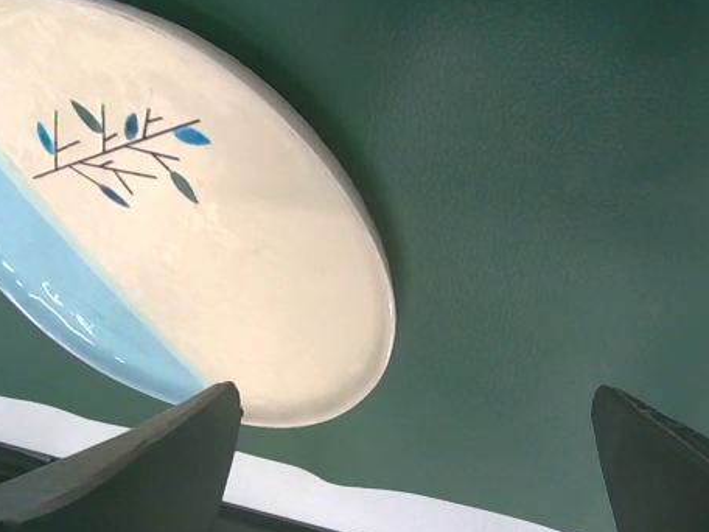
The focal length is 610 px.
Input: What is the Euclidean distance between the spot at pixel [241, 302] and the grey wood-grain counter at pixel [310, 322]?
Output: No grey wood-grain counter in this image
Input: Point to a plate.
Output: [156, 212]
